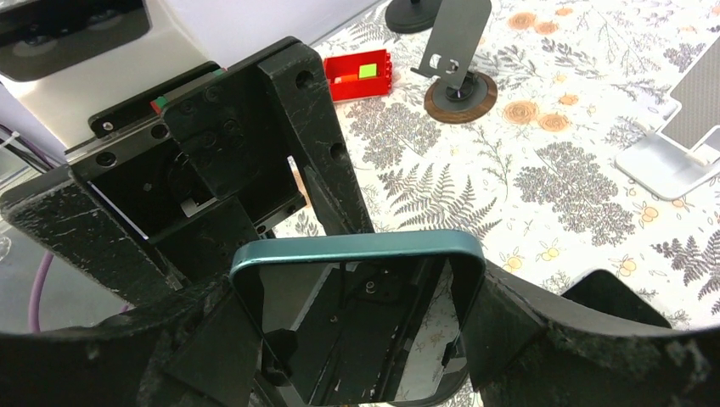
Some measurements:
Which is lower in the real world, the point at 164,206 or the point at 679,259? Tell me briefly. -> It's the point at 679,259.
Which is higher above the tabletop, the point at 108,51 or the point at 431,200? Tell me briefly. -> The point at 108,51 is higher.
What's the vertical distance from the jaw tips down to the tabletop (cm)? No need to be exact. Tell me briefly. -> The tips are 23 centimeters up.
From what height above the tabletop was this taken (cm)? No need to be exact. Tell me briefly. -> It's 36 centimeters up.
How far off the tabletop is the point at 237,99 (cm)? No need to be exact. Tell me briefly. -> Its height is 28 centimeters.
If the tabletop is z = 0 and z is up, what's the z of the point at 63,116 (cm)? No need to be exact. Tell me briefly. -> It's 31 centimeters up.
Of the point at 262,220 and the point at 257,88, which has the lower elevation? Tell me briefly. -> It's the point at 262,220.
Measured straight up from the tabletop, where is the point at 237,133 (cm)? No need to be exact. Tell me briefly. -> It's 27 centimeters up.
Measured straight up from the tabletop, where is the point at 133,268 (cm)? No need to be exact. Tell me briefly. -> Its height is 27 centimeters.
